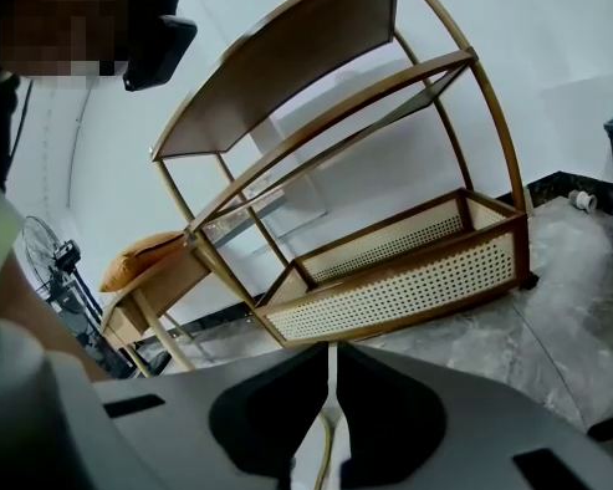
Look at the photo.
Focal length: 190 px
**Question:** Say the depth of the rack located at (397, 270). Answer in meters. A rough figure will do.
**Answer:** About 0.30 meters.

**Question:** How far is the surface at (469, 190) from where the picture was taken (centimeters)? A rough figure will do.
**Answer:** About 39 centimeters.

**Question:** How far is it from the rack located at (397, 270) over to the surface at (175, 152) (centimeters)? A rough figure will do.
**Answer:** About 60 centimeters.

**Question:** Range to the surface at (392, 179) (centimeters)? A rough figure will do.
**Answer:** About 52 centimeters.

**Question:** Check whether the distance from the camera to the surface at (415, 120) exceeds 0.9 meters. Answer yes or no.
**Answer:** No.

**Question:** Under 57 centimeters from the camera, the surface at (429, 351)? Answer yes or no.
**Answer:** Yes.

